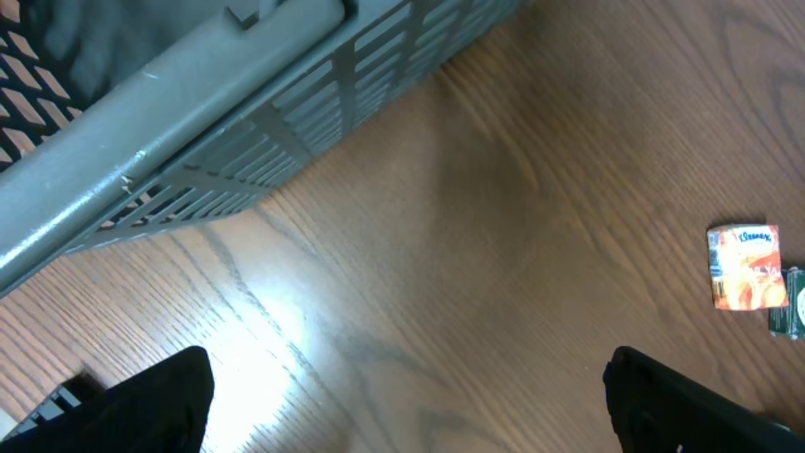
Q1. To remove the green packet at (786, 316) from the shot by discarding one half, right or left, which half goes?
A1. Right.

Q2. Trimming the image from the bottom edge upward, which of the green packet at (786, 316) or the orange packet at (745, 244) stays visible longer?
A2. The orange packet.

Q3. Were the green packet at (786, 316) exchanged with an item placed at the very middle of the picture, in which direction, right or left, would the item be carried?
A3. Right.

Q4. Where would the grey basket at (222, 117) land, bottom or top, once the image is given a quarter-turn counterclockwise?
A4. Bottom.

